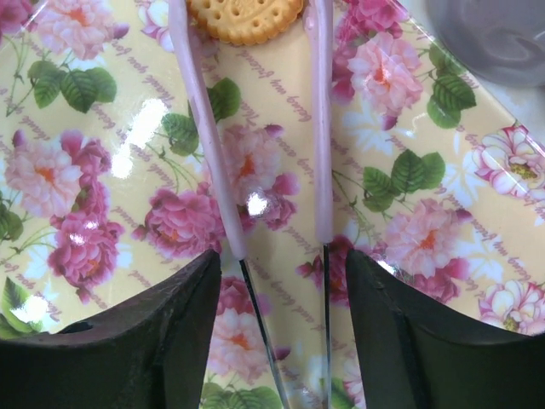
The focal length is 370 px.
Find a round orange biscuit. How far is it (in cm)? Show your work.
Position in the image: (243, 21)
Edge pixels: (197, 22), (292, 22)
Apparent span = 292 - 197 = 95 px
Actual span ≈ 3.7 cm
Depth = focal length * actual span / apparent span = 370 * 3.7 / 95 = 14.4 cm
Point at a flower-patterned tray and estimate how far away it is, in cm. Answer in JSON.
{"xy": [77, 213], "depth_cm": 15.2}
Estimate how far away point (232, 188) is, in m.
0.15
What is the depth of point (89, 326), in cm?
7.4
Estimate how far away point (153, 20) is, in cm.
14.8
